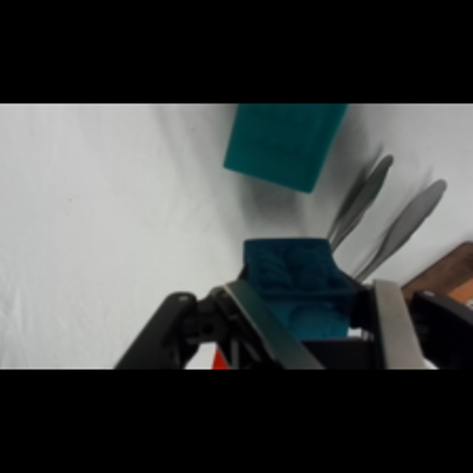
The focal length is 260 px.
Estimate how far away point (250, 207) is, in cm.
26.1
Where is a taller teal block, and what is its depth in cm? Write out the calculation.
Pixel: (288, 144)
Opposite edges: (237, 121), (328, 149)
Size in the image = √((328 − 237)² + (149 − 121)²) = 95 px
Real size ≈ 5.1 cm
Distance from the camera = focal length × real size / size in the image = 260 × 5.1 / 95 = 14.0 cm
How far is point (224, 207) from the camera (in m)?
0.26
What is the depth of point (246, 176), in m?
0.25
